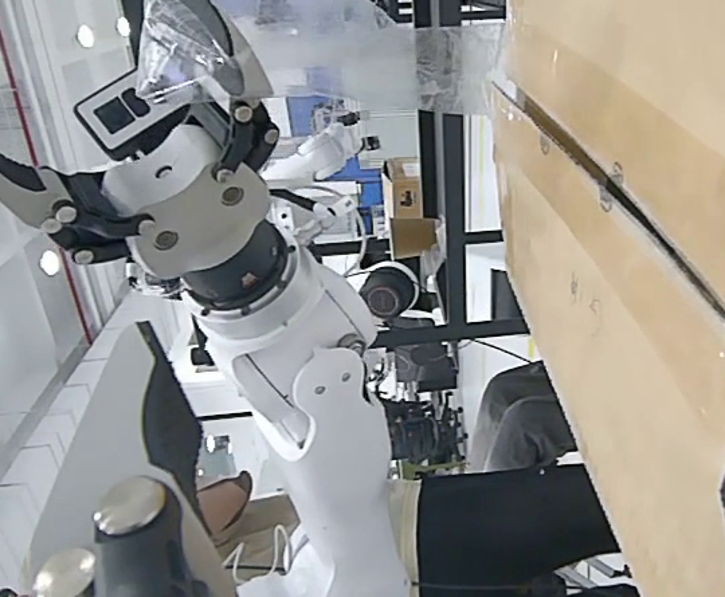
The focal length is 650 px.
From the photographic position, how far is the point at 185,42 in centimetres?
31.9

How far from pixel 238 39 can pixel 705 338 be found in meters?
0.246

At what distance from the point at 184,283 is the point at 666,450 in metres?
0.285

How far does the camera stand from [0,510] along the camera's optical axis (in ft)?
15.160

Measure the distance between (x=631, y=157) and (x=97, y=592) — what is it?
0.154 meters

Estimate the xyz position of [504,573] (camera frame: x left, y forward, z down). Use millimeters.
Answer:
(-184, 873, 373)

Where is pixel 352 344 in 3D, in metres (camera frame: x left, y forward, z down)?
(0.007, 0.444, 0.034)

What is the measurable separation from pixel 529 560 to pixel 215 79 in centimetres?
78.2

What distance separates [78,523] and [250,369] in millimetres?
350

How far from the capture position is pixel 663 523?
18.0 cm

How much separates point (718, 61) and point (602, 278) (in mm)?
96

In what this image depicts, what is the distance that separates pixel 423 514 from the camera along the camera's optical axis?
0.898 meters

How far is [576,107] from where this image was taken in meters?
0.215

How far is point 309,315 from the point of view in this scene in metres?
0.425

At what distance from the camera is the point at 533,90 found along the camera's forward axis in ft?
0.870

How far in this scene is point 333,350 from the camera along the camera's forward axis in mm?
436

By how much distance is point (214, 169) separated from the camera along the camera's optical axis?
33.1cm

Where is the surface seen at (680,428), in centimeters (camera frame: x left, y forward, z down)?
(-8.2, 16.3, 3.7)
